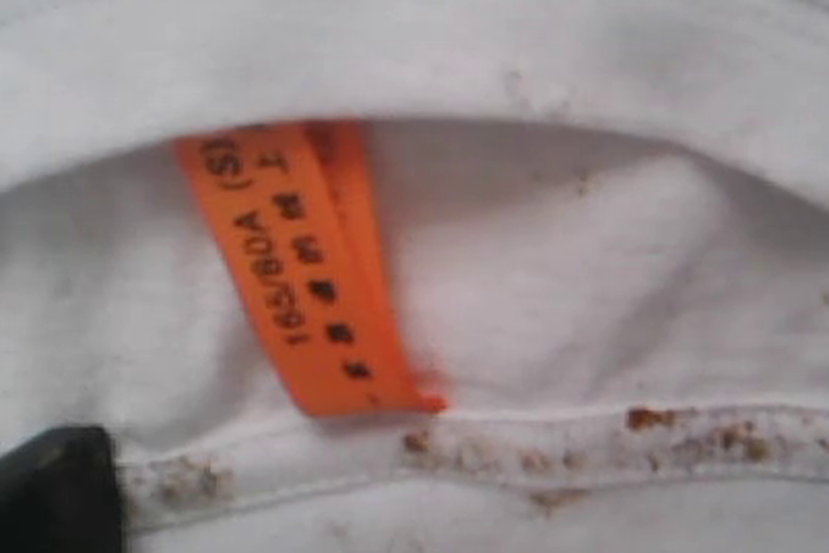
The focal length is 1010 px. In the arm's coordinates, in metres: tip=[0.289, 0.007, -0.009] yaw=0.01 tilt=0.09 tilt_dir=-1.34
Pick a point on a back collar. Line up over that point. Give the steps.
Back collar: pixel (535, 492)
Where the gripper would land: (523, 499)
Offset right in the picture ~ 0.001 m
Offset up in the picture ~ 0.003 m
Picture right, in the arm's axes = (cos(yaw), sin(yaw)) = (cos(0.01), sin(0.01)) = (1.000, 0.010)
Picture up, in the arm's axes = (-sin(yaw), cos(yaw)) = (-0.010, 1.000)
Move = offset right * picture right + offset up * picture up = 0.001 * (1.000, 0.010) + 0.003 * (-0.010, 1.000) = (0.001, 0.003) m
New position = tip + move = (0.289, 0.007) + (0.001, 0.003) = (0.290, 0.010) m
Distance to move = sqrt(0.001**2 + 0.003**2) = 0.003 m
Already lined up (within 0.02 m)? 0.003 < 0.02, so yes
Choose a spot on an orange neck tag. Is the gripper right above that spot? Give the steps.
Orange neck tag: pixel (318, 275)
Where the gripper would land: (523, 499)
Offset right in the picture ~ -0.021 m
Offset up in the picture ~ 0.032 m
Picture right, in the arm's axes = (cos(yaw), sin(yaw)) = (cos(0.01), sin(0.01)) = (1.000, 0.010)
Picture up, in the arm's axes = (-sin(yaw), cos(yaw)) = (-0.010, 1.000)
Move = offset right * picture right + offset up * picture up = -0.021 * (1.000, 0.010) + 0.032 * (-0.010, 1.000) = (-0.021, 0.032) m
New position = tip + move = (0.289, 0.007) + (-0.021, 0.032) = (0.268, 0.039) m
Distance to move = sqrt((-0.021)**2 + 0.032**2) = 0.038 m
Lined up (within 0.02 m)? 0.038 >= 0.02, so no
